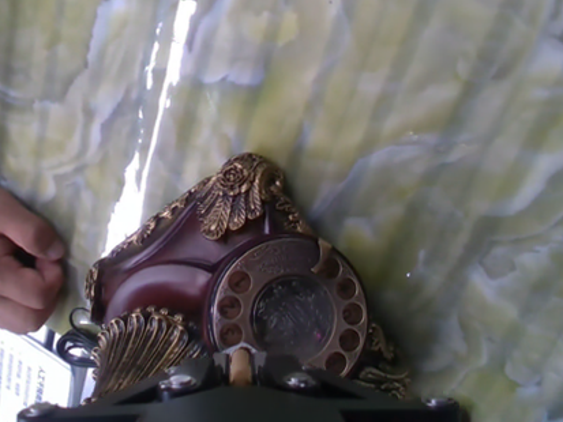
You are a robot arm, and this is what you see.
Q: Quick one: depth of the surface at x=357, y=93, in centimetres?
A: I'd say 34.9 cm.
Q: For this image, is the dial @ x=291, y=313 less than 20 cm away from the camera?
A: no
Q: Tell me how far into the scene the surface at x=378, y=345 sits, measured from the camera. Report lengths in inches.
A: About 14.4 in.
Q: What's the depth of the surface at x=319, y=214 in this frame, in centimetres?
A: About 38.4 cm.
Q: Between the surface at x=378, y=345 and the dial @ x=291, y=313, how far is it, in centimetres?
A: They're about 7.6 cm apart.
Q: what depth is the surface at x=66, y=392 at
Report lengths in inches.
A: It's roughly 21.2 in from the lens.
